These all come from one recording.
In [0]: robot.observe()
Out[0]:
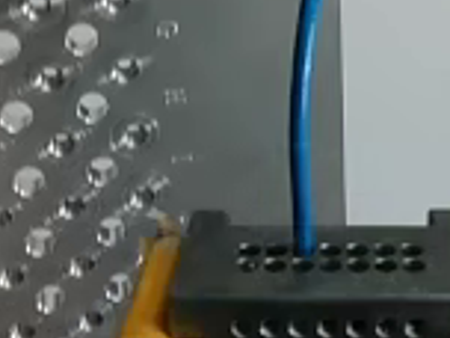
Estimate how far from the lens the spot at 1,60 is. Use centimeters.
The spot at 1,60 sits about 24.1 centimeters away.

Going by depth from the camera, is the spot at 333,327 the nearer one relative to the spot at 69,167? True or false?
true

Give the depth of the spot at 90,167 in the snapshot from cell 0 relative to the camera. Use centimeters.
That's 25.8 centimeters.

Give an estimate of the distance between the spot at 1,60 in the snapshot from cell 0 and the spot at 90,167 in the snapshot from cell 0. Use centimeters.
Roughly 3.9 centimeters in a straight line.

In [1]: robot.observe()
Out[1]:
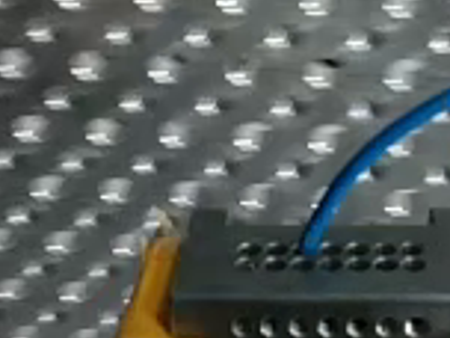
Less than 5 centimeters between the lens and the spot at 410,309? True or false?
false

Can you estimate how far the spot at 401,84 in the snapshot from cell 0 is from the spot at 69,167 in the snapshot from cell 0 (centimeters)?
Approximately 70.8 centimeters.

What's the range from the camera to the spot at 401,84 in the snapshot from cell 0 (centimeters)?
About 92.2 centimeters.

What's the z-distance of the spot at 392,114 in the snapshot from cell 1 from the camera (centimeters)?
Depth: 22.4 centimeters.

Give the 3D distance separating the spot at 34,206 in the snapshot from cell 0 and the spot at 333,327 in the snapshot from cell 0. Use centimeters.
Just about 16.3 centimeters.

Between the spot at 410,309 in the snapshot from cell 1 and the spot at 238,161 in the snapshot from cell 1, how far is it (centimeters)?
Straight line: 13.2 centimeters.

